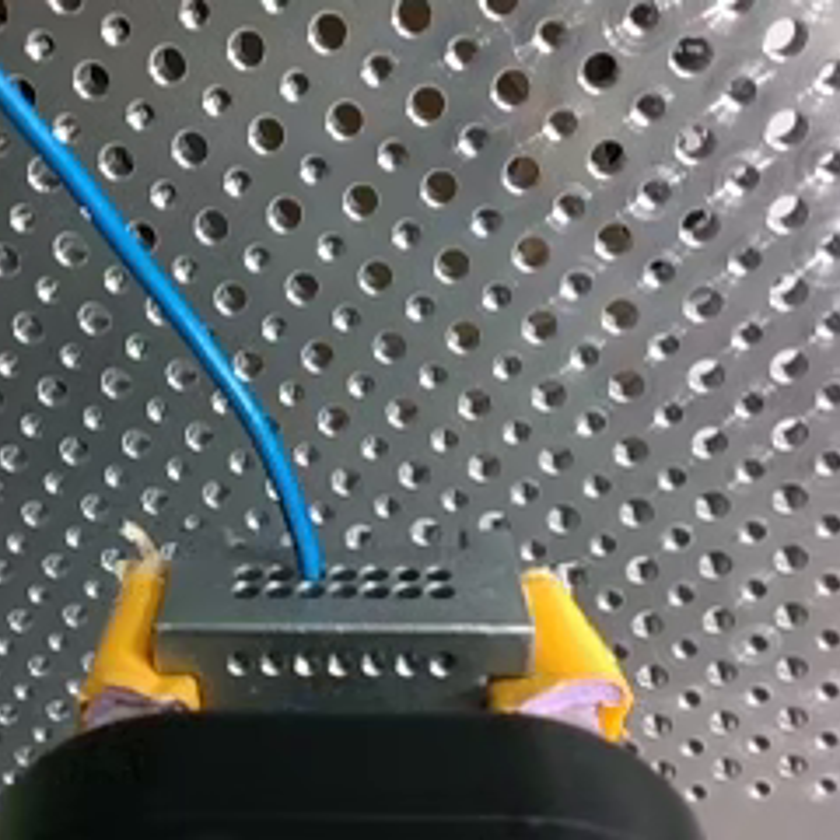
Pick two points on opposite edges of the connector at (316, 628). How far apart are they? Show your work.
Physical span ≈ 4.3 cm
Opposite edges: (158, 633), (529, 623)
Span in the image = √((529 - 158)² + (633 - 623)²) = 371 px
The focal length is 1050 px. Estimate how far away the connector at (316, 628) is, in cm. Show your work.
Distance = focal length × physical span / span in the image = 1050 × 4.3 / 371 = 12.2 cm
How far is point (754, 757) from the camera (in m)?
0.336
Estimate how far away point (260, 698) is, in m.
0.126
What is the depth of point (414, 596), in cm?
12.9
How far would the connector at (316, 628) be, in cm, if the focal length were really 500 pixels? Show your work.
Distance = focal length × physical span / span in the image = 500 × 4.3 / 371 = 5.8 cm
